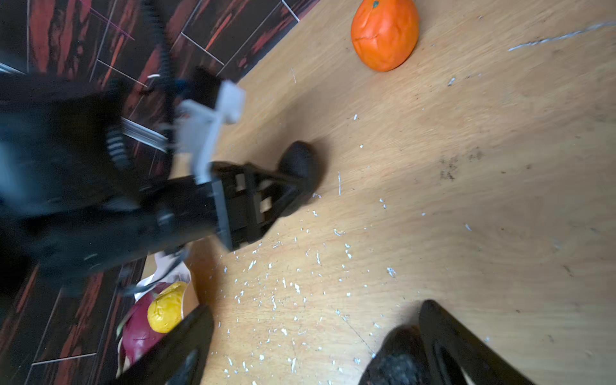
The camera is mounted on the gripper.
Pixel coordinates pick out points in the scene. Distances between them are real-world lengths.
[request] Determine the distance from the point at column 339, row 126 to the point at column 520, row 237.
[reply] 21.6 centimeters
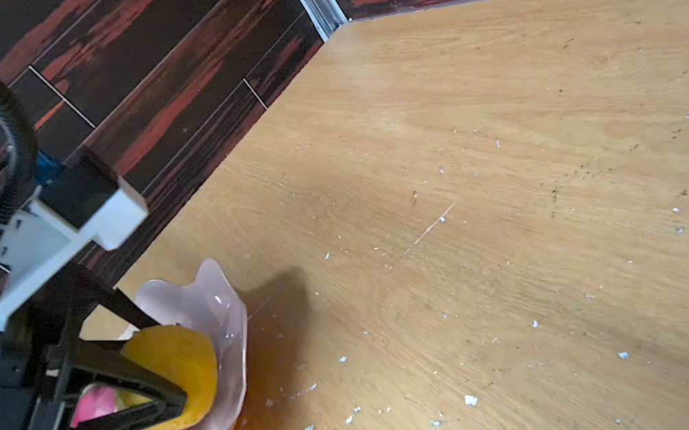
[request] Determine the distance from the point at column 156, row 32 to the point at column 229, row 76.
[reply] 13.1 centimeters
